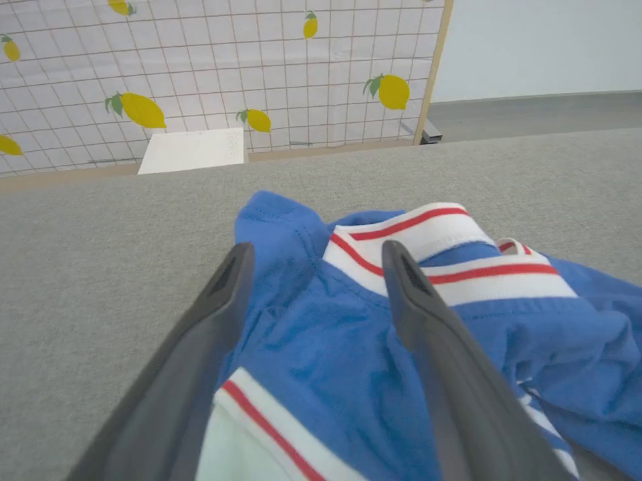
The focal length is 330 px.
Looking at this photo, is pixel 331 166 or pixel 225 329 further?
pixel 331 166

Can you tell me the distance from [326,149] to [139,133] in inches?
16.79

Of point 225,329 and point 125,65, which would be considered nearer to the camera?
point 225,329

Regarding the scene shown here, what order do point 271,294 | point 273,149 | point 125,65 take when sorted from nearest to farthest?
point 271,294
point 125,65
point 273,149

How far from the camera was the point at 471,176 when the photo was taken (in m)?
0.28

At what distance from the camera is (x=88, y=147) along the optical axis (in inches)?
27.22

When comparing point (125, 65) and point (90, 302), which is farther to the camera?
point (125, 65)

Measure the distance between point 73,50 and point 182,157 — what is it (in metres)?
0.26

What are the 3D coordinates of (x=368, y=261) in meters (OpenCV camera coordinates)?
(0.023, 0.010, 0.165)

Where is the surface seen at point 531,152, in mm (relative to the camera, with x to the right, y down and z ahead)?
(200, -84, 316)

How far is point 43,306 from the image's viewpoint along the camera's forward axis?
0.636 ft

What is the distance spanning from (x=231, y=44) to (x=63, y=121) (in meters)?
0.39

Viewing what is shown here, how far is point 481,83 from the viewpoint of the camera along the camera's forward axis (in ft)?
3.00

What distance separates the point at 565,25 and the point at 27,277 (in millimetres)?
1197

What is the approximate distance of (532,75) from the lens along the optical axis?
0.93 meters

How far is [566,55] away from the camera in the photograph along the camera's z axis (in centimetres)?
90.2

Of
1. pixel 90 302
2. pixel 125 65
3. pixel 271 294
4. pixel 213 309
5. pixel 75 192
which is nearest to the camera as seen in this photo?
pixel 213 309

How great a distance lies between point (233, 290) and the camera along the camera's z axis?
0.09 meters

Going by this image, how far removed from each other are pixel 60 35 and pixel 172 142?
0.26m

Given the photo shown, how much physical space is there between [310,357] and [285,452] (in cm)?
3.6

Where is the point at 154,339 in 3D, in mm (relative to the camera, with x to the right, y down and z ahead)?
(-92, 55, 179)

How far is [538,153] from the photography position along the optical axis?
314 millimetres

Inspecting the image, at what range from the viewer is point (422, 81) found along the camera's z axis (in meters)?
0.72
